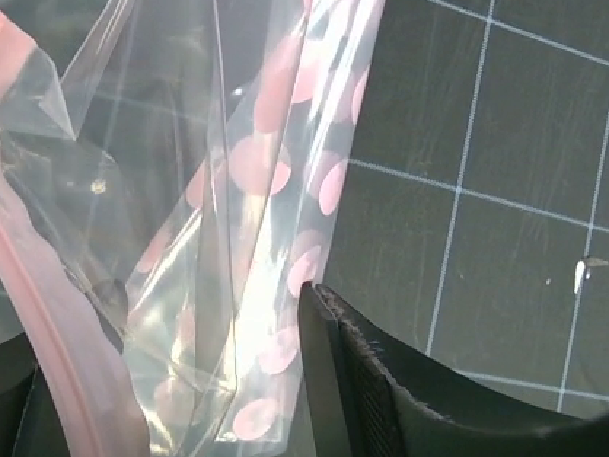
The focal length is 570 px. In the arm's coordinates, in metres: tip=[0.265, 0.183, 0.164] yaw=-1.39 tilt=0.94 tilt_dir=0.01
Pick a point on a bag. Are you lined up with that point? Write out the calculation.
Bag: at (83, 152)
Going straight down, the gripper lands at: (149, 275)
Error right in the picture ≈ -0.034 m
Error up in the picture ≈ 0.063 m
Picture right, in the arm's axes = (cos(yaw), sin(yaw)) = (cos(-1.39), sin(-1.39)) = (0.180, -0.984)
Picture up, in the arm's axes = (-sin(yaw), cos(yaw)) = (0.984, 0.180)
Move = error right * picture right + error up * picture up = -0.034 * (0.180, -0.984) + 0.063 * (0.984, 0.180) = (0.056, 0.045) m
New position = tip + move = (0.265, 0.183) + (0.056, 0.045) = (0.321, 0.228) m
Length of the move = sqrt(0.056^2 + 0.045^2) = 0.072 m
Lined up (within 0.02 m)? 0.072 >= 0.02, so no
